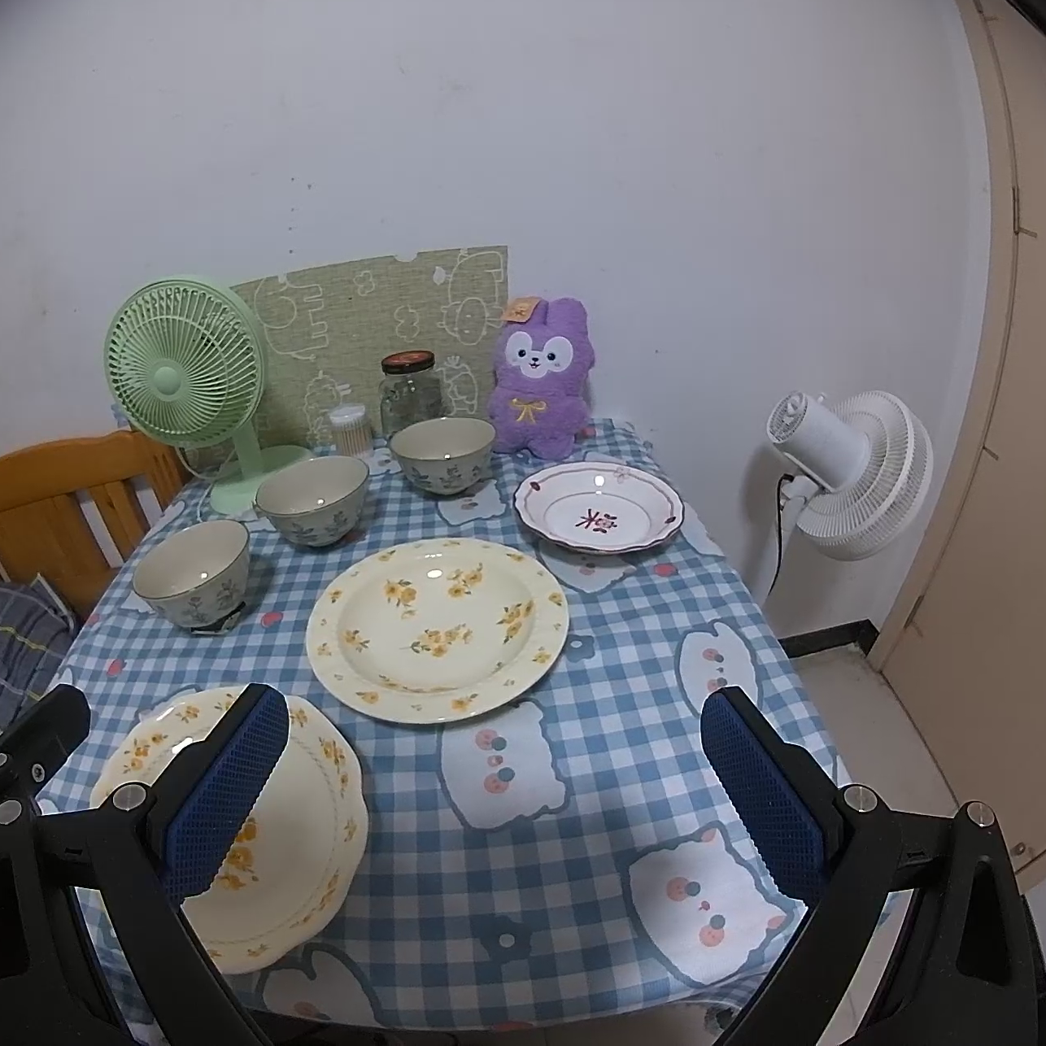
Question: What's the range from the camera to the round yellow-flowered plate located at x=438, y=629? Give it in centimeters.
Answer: It's 40.7 cm away.

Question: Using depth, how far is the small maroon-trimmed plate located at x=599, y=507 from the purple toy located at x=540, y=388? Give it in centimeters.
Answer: It's about 18.4 cm.

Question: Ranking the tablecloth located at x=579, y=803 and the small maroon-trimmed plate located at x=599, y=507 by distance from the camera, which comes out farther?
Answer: The small maroon-trimmed plate is further.

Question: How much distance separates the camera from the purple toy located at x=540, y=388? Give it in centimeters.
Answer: 61.6 cm.

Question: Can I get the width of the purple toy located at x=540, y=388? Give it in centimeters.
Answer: My estimate is 12.7 cm.

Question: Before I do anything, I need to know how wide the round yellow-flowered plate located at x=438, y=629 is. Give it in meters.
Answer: The round yellow-flowered plate located at x=438, y=629: about 0.201 m.

